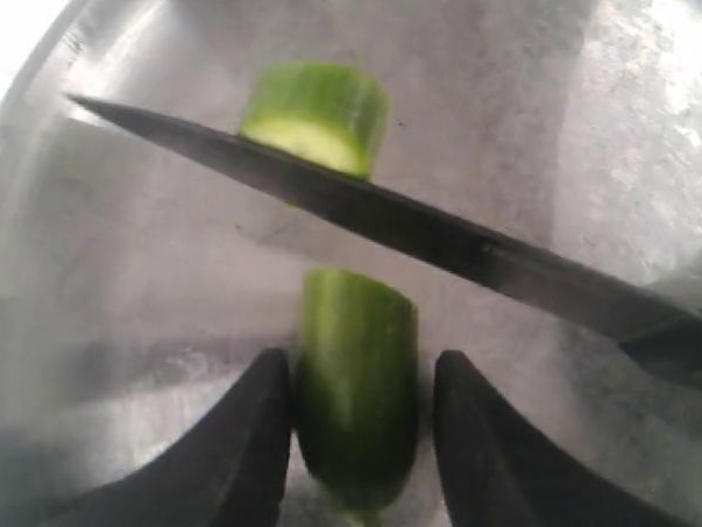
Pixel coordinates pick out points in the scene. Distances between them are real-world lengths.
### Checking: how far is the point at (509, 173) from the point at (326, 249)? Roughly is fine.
0.05m

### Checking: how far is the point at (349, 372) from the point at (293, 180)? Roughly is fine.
0.04m

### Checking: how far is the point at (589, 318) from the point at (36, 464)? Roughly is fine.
0.12m

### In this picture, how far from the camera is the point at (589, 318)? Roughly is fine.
0.13m

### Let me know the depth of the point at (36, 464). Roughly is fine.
0.11m

